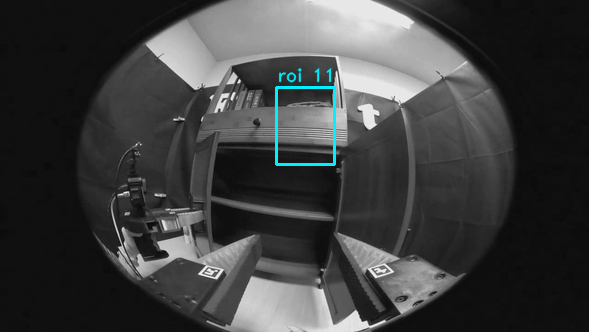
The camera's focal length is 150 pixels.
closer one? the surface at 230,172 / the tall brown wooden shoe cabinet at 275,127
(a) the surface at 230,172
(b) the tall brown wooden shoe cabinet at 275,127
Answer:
(b) the tall brown wooden shoe cabinet at 275,127
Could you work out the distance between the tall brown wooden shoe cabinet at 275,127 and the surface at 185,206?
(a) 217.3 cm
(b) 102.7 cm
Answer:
(b) 102.7 cm
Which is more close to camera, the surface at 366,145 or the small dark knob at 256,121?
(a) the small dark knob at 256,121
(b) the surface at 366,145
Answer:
(b) the surface at 366,145
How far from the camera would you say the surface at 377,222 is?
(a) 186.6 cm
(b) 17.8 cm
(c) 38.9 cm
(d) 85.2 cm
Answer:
(b) 17.8 cm
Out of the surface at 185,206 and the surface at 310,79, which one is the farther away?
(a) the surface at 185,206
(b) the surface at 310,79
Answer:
(a) the surface at 185,206
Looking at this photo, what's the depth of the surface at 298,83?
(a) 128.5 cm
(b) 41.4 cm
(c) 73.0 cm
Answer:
(c) 73.0 cm
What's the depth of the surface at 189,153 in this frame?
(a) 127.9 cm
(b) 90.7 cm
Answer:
(b) 90.7 cm
